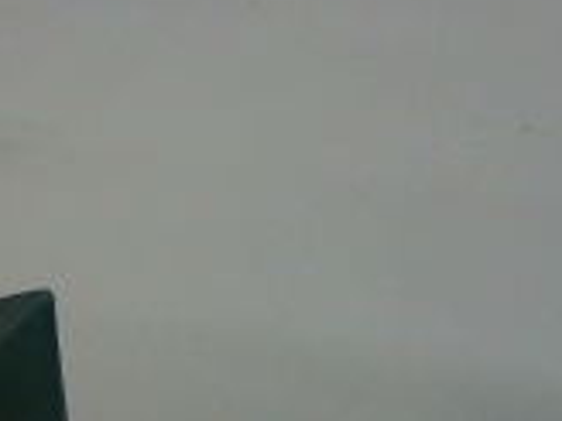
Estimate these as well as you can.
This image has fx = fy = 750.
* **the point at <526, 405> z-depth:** 17.4 centimetres
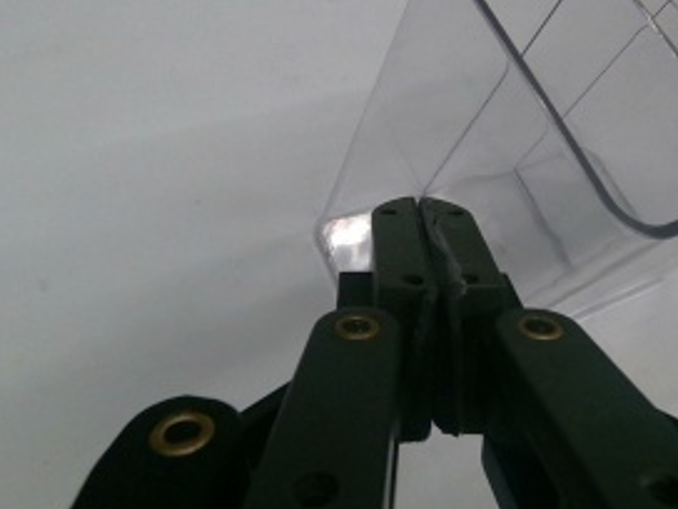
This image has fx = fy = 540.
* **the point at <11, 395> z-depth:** 13.4 centimetres
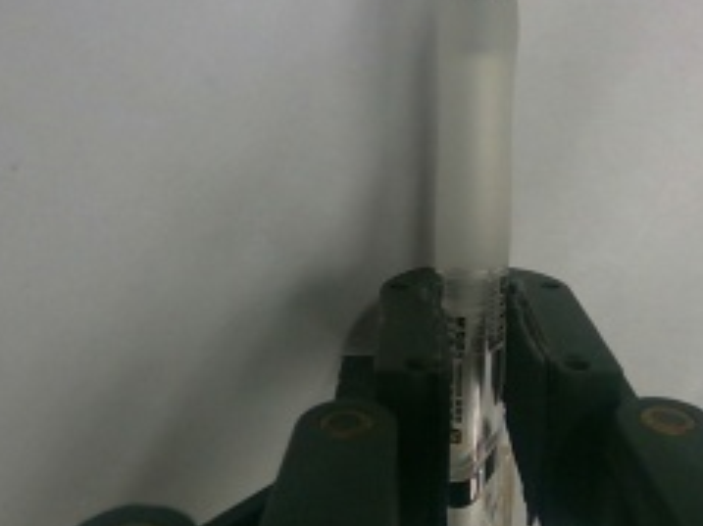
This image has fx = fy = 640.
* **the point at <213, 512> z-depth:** 11.5 centimetres
